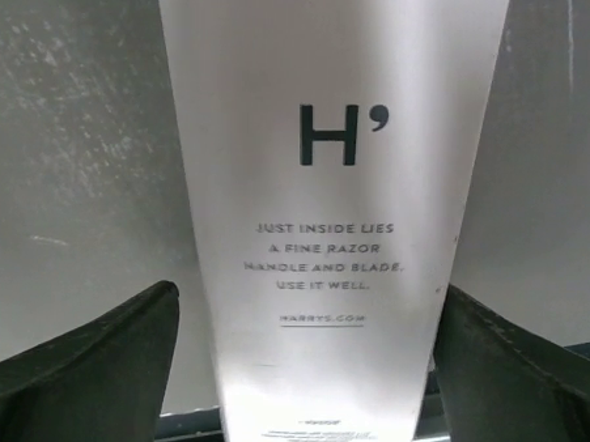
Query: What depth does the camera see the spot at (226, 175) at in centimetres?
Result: 10.3 cm
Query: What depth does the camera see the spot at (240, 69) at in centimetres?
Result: 9.0 cm
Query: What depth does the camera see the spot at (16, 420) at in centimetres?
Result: 6.8 cm
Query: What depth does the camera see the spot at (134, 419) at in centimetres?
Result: 11.2 cm
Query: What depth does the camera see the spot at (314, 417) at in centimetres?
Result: 14.6 cm
